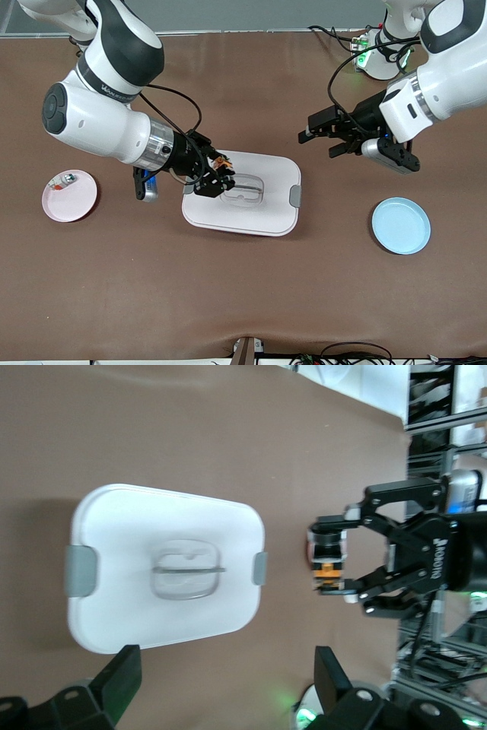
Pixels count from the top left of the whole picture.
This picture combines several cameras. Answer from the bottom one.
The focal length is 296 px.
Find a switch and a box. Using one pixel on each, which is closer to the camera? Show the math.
Switch: pixel (329, 570), depth ≈ 33.3 cm
Box: pixel (121, 608), depth ≈ 41.0 cm
Comparison: 33.3 < 41.0
Closer: switch
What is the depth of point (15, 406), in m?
0.435
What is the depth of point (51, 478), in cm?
47.0
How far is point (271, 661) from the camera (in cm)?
84.8
